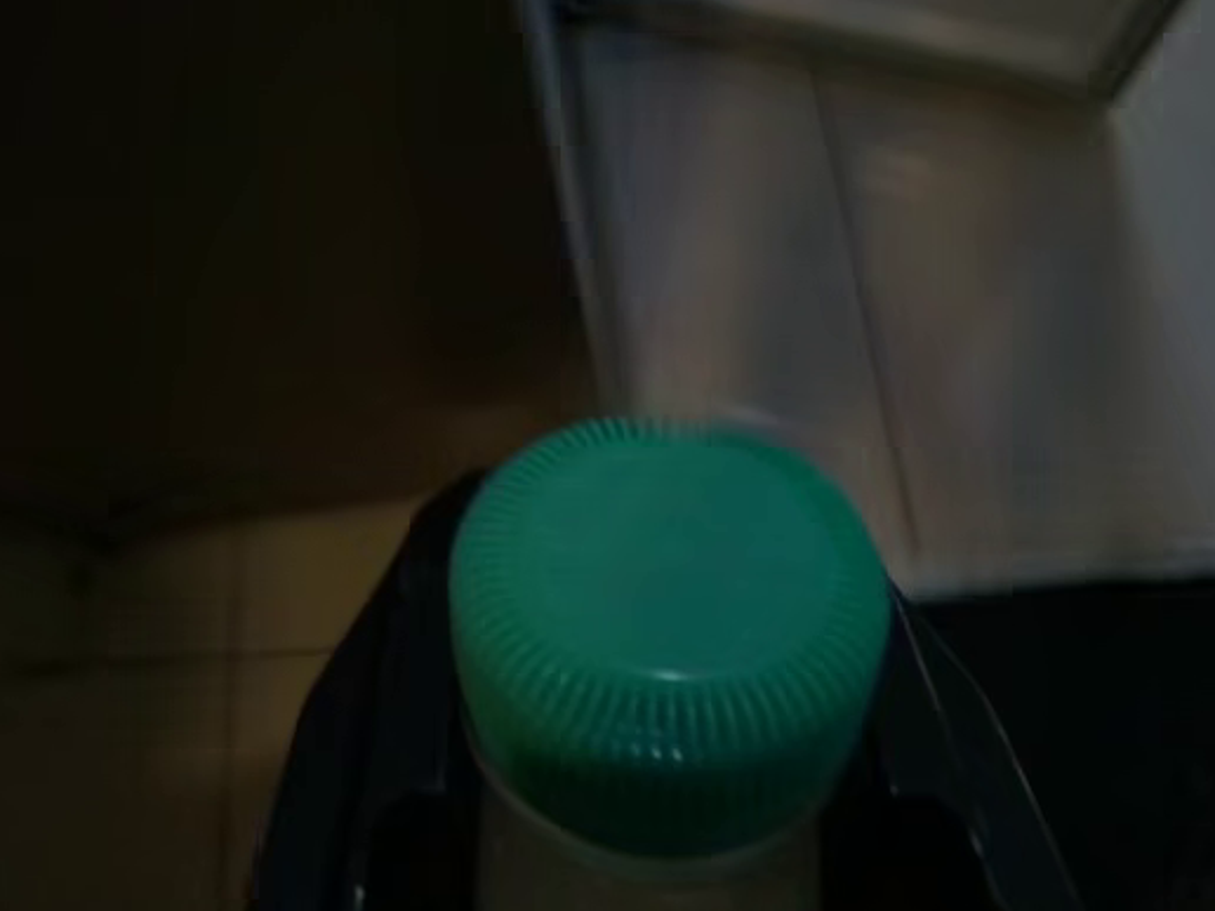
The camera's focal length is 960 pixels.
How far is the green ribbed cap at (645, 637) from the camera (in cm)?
6.7
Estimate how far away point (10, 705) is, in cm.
93.2
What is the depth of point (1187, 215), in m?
0.88
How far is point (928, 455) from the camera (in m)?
0.84
